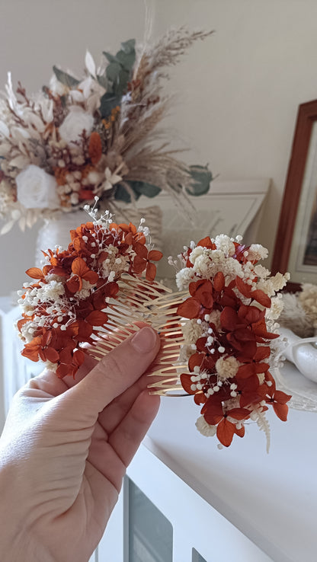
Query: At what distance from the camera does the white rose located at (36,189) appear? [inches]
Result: 22.5 inches
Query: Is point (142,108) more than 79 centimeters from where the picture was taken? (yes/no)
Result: no
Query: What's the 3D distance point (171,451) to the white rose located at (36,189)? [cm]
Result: 35.0 centimeters
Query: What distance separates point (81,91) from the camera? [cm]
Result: 57.9 centimeters
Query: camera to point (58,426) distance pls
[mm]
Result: 333 millimeters
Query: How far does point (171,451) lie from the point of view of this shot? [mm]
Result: 353 millimeters
